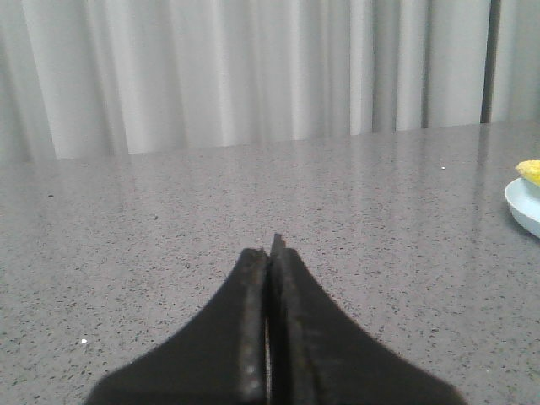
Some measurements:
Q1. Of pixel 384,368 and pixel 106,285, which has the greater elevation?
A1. Pixel 384,368

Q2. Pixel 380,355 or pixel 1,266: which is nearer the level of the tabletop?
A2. Pixel 1,266

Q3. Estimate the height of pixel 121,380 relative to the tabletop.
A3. About 126 millimeters

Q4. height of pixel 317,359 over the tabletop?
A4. About 121 millimeters

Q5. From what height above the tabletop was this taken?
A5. About 170 millimeters

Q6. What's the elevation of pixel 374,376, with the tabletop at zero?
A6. About 121 millimeters

